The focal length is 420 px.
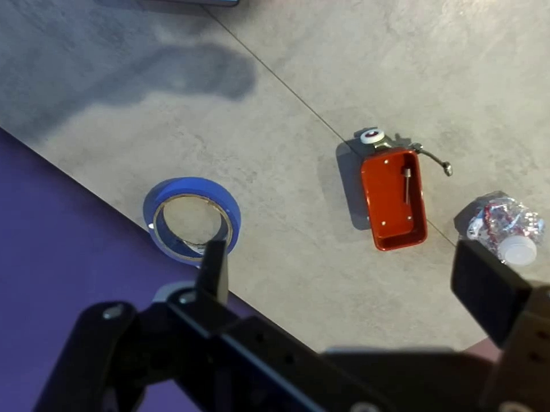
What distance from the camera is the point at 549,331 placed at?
0.310ft

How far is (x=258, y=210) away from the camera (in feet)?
1.453

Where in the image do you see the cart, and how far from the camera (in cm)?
(388, 197), 40.2 cm

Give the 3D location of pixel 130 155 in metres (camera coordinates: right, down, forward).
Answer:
(-0.145, -0.050, 0.418)

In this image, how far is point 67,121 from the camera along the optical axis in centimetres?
40.4

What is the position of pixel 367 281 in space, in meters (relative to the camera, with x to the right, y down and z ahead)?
(0.105, 0.086, 0.483)

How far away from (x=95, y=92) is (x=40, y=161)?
10.0 centimetres

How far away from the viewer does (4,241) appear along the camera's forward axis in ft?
1.399

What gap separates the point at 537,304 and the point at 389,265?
364mm

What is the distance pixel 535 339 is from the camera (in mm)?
92

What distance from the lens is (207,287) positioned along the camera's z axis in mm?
122

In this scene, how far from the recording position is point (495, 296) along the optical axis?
0.133m

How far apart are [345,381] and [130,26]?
366mm

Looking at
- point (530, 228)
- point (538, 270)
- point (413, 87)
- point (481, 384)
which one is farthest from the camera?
point (538, 270)

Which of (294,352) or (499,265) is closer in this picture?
(294,352)

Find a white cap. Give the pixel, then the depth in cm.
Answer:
[517,250], 38.8 cm

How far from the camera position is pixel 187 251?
1.496ft

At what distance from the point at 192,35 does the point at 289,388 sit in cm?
34.3

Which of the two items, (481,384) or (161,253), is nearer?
(481,384)
